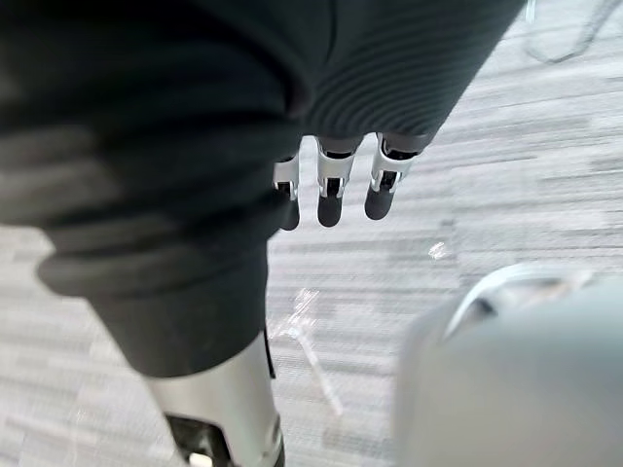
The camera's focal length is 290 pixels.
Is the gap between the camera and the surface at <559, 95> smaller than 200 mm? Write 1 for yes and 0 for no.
0

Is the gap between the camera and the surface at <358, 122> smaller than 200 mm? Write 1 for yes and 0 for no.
1

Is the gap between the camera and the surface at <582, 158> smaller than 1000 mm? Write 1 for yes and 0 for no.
1

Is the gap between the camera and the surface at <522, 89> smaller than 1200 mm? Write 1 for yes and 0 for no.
1

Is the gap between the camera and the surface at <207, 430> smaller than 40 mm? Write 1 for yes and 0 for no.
0

